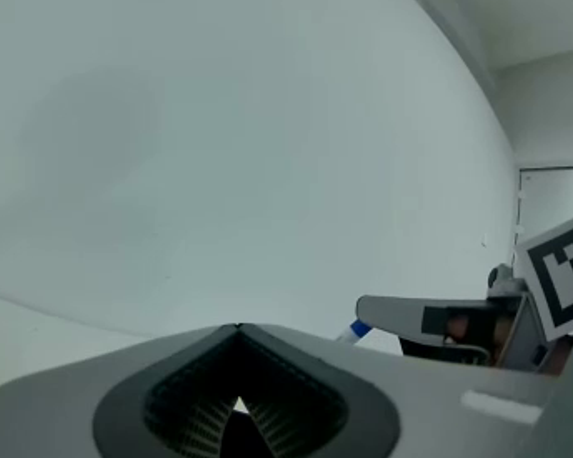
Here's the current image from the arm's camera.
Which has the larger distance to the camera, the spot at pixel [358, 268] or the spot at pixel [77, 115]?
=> the spot at pixel [358, 268]
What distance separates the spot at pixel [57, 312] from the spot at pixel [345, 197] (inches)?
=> 32.2 inches
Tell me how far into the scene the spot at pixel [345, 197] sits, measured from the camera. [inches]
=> 30.6 inches
